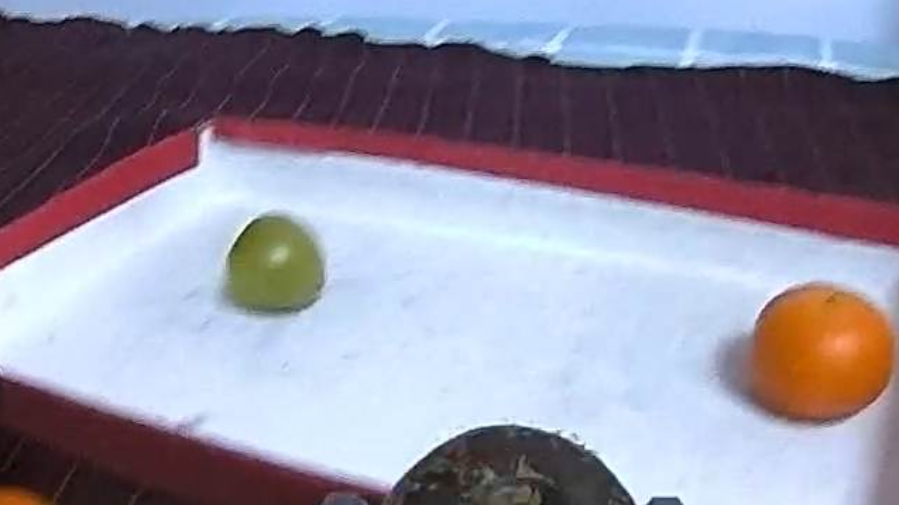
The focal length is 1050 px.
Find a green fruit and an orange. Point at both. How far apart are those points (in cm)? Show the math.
Green fruit: at (275, 267), depth ~ 35.5 cm
Orange: at (817, 343), depth ~ 28.7 cm
Difference across the image ~ 16.8 cm
Depth difference = 35.5 - 28.7 = 6.8 cm
Straight-line distance = sqrt(difference across the image**2 + depth difference**2) = sqrt(16.8**2 + 6.8**2) = 18.1 cm
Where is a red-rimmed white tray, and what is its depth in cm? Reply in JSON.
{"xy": [582, 299], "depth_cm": 36.6}
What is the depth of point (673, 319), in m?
0.35
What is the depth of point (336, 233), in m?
0.42
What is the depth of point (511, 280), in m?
0.38
